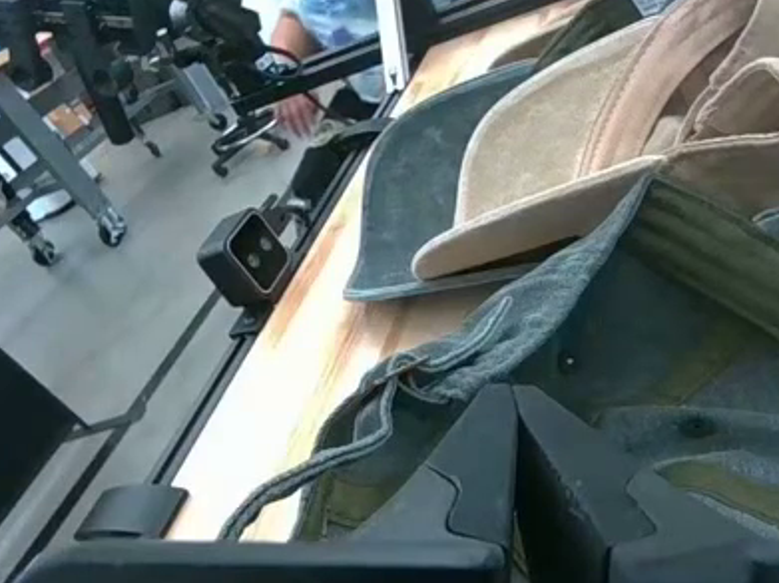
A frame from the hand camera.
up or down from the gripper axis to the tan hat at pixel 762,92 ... up
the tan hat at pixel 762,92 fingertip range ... 0.148m
